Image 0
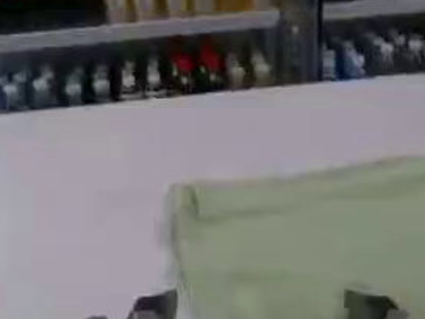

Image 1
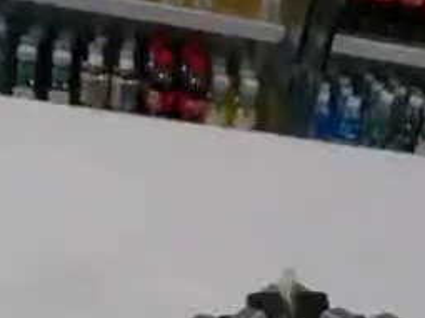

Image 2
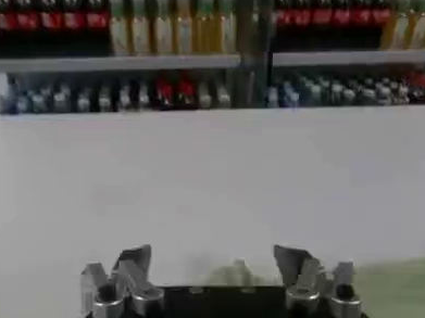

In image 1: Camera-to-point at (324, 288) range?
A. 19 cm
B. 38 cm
B
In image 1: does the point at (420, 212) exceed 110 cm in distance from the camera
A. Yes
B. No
B
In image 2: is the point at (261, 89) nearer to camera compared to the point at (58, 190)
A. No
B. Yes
A
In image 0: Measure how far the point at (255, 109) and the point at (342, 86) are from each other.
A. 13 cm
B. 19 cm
A
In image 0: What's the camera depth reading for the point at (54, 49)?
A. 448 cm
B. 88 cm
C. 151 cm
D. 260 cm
C
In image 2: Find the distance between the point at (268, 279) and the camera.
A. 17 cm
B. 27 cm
B
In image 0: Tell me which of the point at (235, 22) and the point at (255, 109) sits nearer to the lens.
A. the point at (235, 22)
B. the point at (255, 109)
B
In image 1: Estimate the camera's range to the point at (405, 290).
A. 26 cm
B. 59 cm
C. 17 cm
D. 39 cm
D
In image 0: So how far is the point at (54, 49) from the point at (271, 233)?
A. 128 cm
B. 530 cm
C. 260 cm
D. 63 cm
A
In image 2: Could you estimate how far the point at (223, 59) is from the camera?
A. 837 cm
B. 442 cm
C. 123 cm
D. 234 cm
C
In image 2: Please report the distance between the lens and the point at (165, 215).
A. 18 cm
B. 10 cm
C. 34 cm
C
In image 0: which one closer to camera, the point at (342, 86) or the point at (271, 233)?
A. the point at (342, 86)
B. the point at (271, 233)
B
